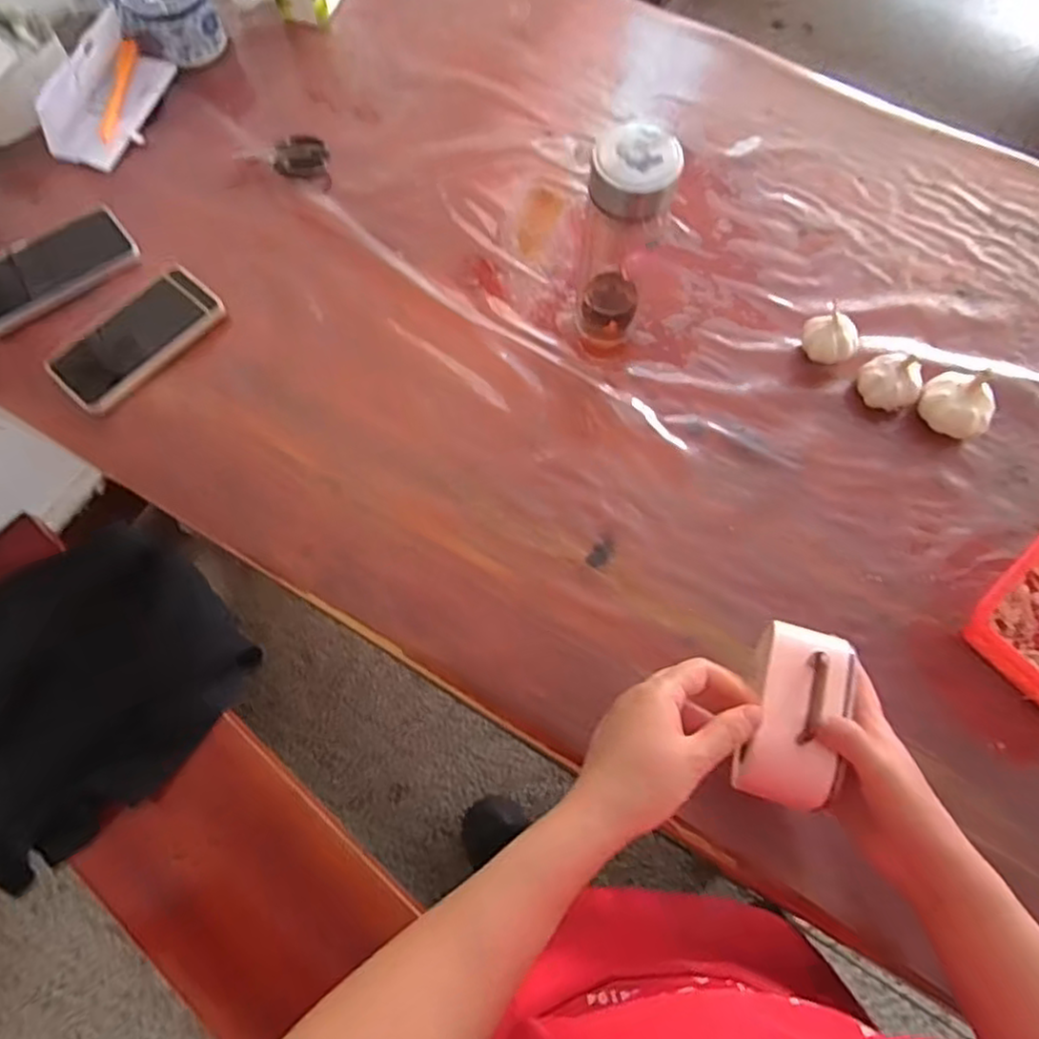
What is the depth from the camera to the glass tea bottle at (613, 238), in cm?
59.4
